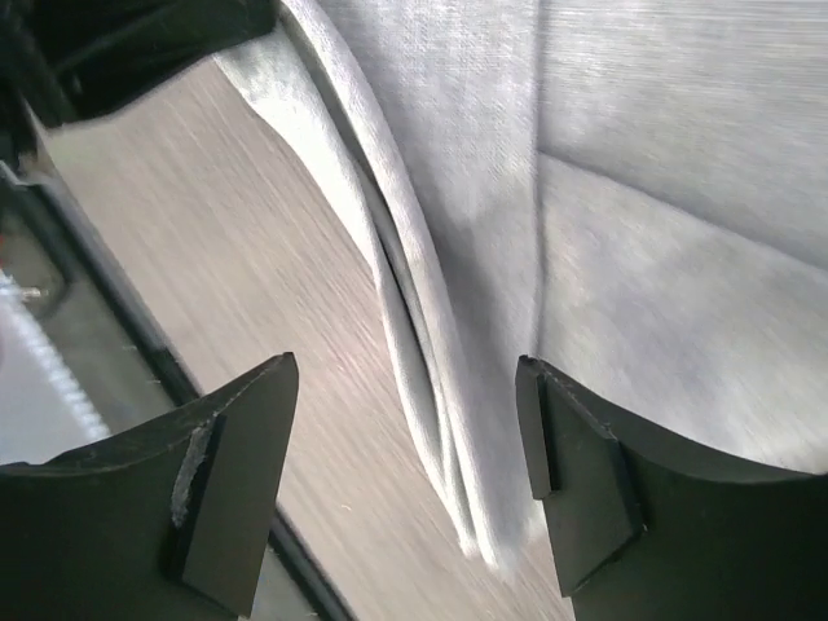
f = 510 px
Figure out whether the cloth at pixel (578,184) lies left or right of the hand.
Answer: My answer: right.
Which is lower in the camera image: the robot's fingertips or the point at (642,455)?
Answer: In the camera image, the point at (642,455) appears lower than the robot's fingertips.
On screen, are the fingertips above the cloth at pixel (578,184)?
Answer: No.
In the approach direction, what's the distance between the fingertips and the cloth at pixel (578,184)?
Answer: Looks like 5.5 cm.
